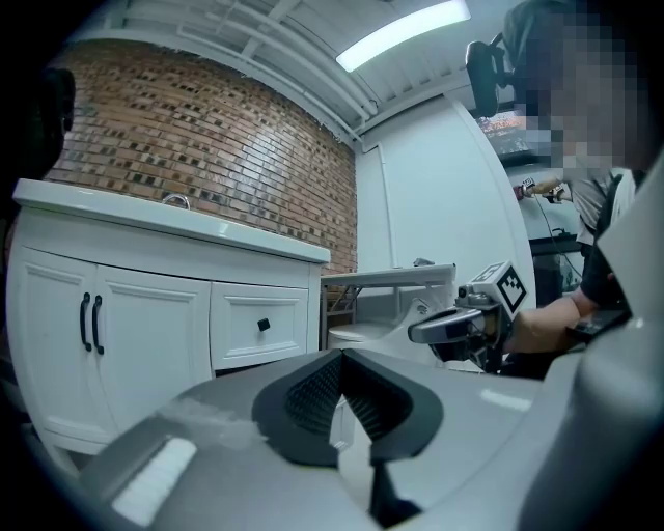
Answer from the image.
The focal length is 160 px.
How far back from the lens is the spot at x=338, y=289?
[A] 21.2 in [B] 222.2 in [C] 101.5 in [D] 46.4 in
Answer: [D] 46.4 in
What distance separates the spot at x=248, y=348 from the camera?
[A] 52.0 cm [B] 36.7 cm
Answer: [B] 36.7 cm
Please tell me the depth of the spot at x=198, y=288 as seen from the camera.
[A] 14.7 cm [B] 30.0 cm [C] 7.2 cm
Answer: [B] 30.0 cm
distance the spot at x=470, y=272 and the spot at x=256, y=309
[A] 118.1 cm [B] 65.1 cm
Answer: [A] 118.1 cm
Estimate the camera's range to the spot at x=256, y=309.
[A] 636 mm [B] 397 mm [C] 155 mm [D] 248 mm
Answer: [B] 397 mm
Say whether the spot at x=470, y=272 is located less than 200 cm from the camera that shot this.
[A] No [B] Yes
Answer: [B] Yes
